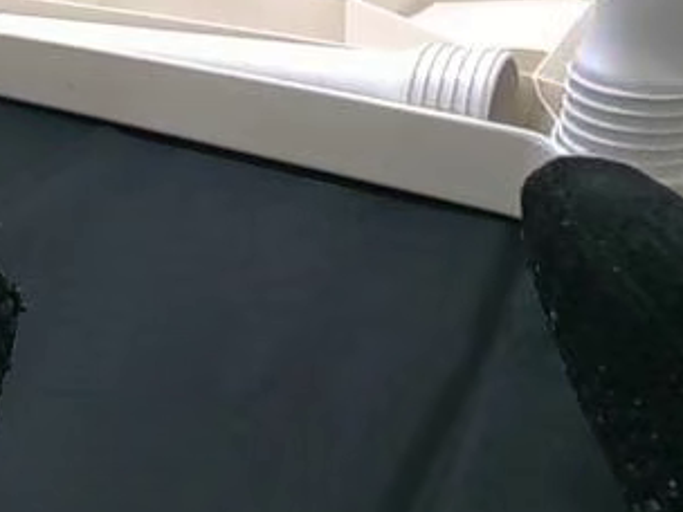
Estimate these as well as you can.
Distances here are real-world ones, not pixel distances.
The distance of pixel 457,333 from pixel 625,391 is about 7in.
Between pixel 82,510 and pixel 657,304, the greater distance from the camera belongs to pixel 82,510.
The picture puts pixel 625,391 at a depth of 3in.
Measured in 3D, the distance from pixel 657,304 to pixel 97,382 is 7in.
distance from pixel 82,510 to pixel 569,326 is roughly 5in
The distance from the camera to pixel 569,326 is 4in.
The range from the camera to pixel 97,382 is 9in.
